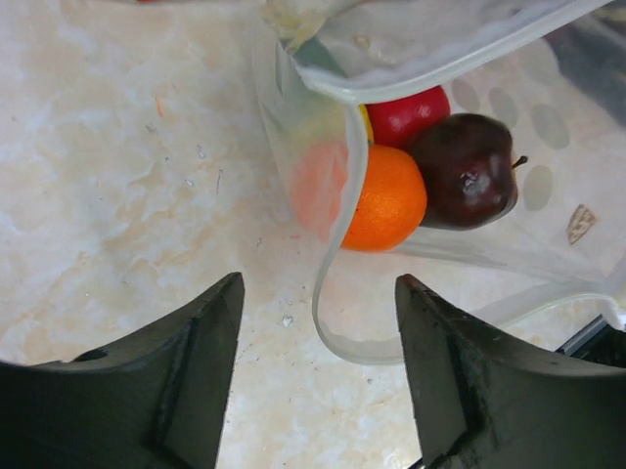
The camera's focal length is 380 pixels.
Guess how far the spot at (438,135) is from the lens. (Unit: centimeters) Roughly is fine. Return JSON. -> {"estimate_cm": 22}
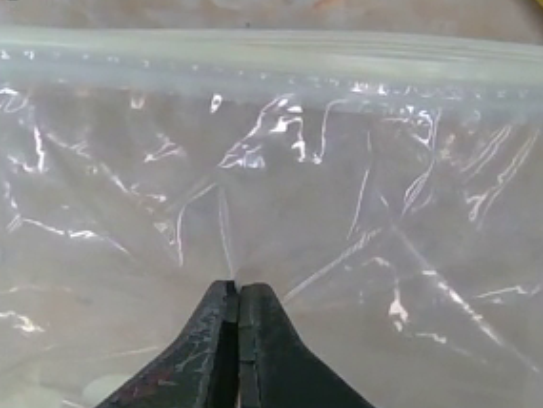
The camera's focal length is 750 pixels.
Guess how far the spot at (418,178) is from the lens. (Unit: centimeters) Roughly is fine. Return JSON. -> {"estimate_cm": 18}
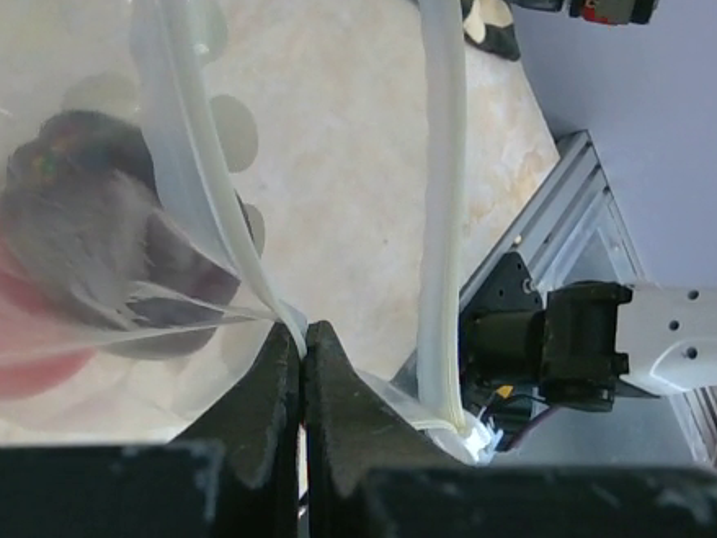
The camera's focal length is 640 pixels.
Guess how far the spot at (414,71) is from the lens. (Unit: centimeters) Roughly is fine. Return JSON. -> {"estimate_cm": 53}
